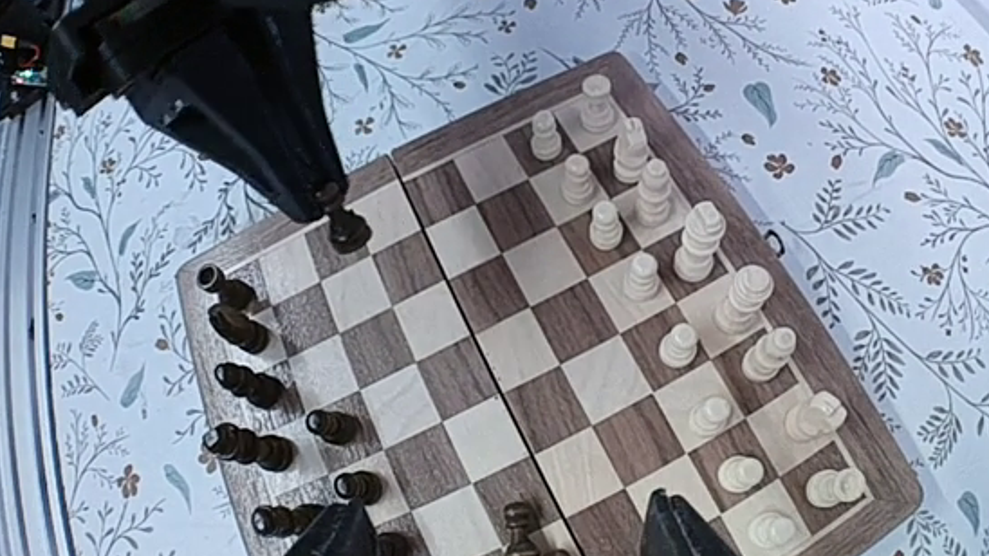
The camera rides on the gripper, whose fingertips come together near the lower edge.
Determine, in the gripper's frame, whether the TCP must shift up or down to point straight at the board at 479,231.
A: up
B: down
B

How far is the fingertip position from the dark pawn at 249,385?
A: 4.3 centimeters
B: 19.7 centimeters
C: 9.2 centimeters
B

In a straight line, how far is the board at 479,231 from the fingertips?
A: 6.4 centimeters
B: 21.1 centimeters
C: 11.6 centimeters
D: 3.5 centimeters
B

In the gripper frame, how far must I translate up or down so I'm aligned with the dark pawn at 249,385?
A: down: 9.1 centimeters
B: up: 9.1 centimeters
A

